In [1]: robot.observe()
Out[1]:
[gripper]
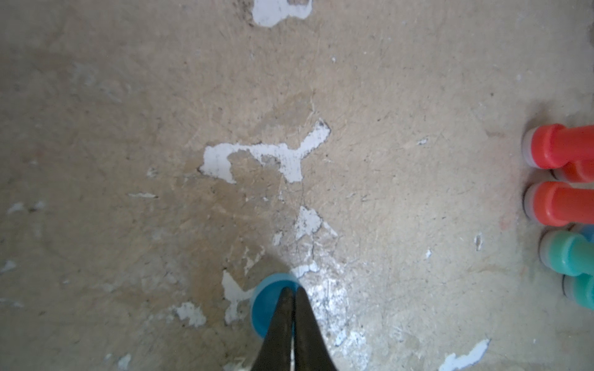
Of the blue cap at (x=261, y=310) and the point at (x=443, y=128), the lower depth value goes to the blue cap at (x=261, y=310).
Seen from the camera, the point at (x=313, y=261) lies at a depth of 10.3 centimeters.
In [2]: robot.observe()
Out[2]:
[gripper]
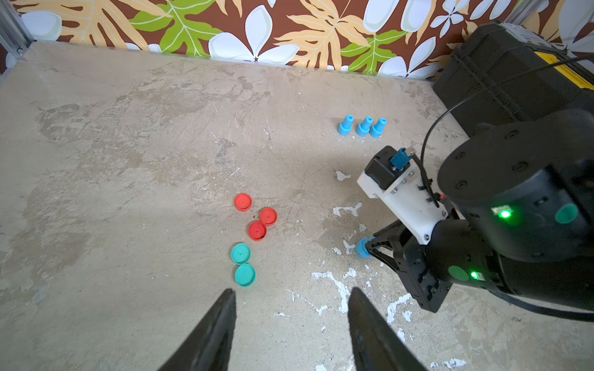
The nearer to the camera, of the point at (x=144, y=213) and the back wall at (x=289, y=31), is the point at (x=144, y=213).
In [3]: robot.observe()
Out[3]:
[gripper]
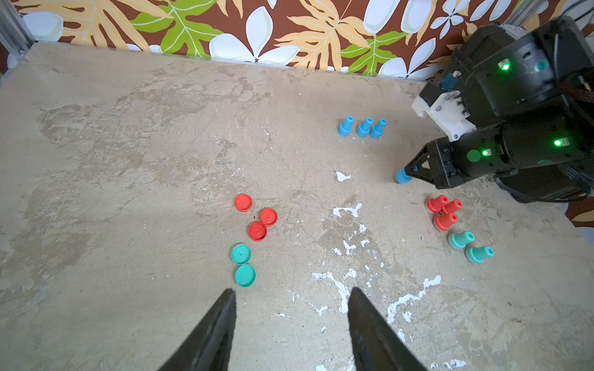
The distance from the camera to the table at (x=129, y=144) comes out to 33.6 centimeters.
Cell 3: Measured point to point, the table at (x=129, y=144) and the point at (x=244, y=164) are 18.4 centimeters apart.
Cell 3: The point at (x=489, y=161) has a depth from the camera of 25.1 centimeters.
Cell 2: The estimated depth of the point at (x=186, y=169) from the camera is 33.5 centimeters.
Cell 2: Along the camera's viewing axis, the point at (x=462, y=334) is 29.9 centimeters out.
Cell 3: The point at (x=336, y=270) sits 30.6 centimeters from the camera.
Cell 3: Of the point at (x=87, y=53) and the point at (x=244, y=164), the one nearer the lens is the point at (x=244, y=164).
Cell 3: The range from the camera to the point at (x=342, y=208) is 36.2 centimeters.
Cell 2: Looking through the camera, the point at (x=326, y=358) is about 25.0 centimeters away.
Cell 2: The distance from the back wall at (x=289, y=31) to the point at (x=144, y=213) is 49.8 centimeters.
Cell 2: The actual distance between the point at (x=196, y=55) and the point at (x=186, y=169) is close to 34.2 centimeters.
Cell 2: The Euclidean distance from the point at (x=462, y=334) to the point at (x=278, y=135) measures 41.5 centimeters.
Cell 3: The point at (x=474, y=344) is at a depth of 29.6 centimeters.
